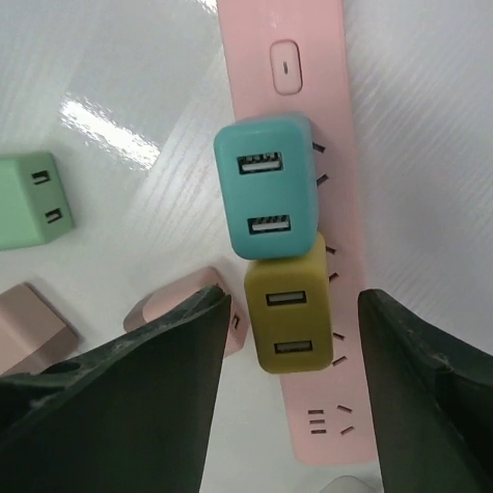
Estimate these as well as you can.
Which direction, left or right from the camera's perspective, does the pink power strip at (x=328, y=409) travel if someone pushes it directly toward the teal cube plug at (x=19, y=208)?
left

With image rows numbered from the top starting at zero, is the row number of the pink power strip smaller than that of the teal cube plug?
no

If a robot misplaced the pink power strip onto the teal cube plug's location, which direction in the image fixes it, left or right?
right

